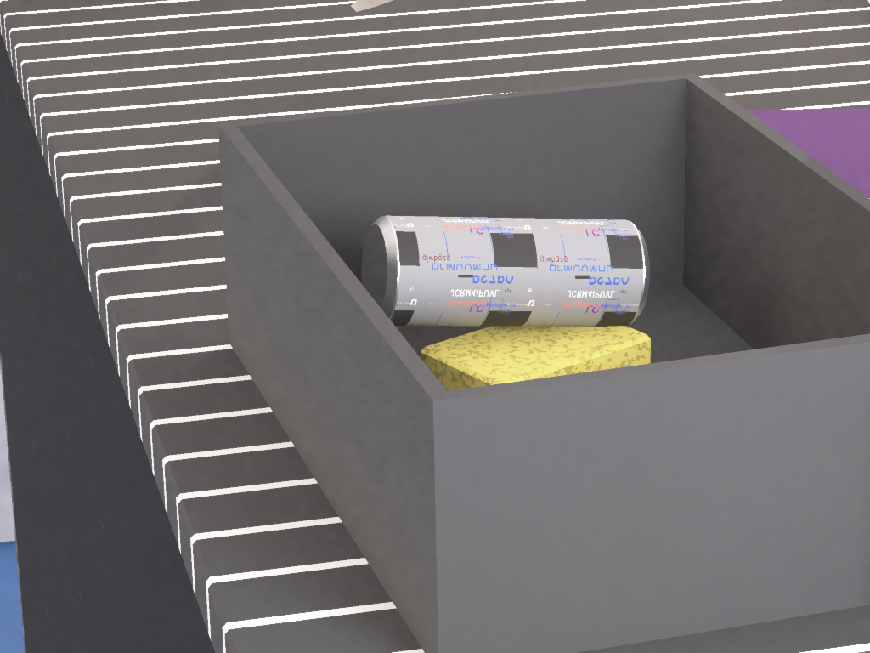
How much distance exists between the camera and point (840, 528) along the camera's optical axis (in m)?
1.148

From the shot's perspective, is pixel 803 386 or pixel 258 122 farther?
pixel 258 122

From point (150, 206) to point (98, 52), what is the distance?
34.6 centimetres

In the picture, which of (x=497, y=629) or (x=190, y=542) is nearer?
(x=497, y=629)

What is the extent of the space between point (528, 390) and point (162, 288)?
19.25 inches

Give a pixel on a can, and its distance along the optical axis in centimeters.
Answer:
(506, 271), 133.1 centimeters

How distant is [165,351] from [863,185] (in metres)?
0.469

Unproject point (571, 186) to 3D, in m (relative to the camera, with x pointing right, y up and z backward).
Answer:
(0.072, 0.074, -1.472)

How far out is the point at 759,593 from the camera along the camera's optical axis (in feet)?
3.763

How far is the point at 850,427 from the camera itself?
113.1 cm

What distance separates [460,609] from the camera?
1.108m

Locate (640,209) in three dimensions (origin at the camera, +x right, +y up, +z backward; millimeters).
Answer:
(110, 63, -1489)

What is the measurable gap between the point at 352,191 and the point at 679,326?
186 mm

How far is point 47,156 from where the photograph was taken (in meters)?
1.816

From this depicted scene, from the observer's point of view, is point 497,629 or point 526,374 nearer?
point 497,629

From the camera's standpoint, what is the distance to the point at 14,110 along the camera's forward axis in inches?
91.90

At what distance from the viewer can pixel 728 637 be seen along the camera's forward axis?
114.2cm

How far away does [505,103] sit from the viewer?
4.738ft
